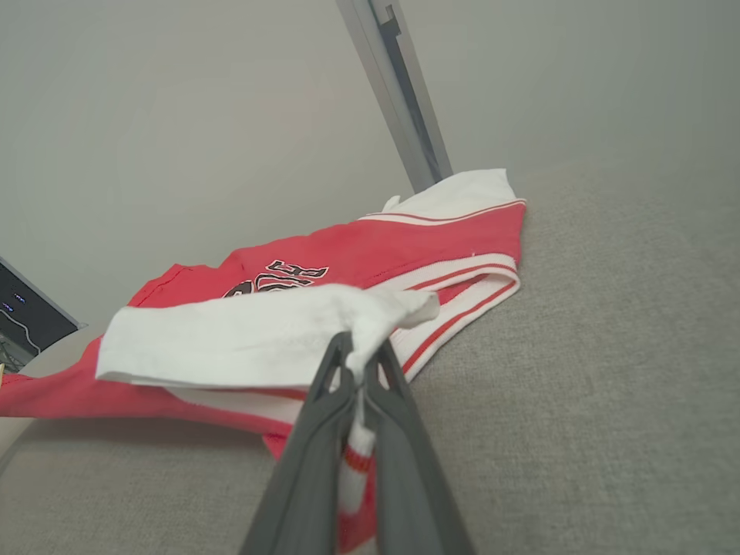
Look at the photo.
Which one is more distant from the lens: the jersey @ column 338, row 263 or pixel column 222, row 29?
pixel column 222, row 29

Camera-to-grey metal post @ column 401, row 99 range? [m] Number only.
0.561

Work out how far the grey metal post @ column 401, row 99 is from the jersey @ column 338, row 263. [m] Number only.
0.376

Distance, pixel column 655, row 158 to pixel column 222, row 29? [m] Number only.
0.544

